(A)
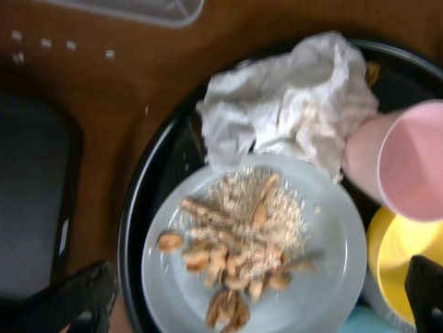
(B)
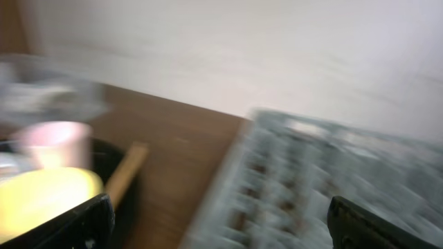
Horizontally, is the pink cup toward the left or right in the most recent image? Left.
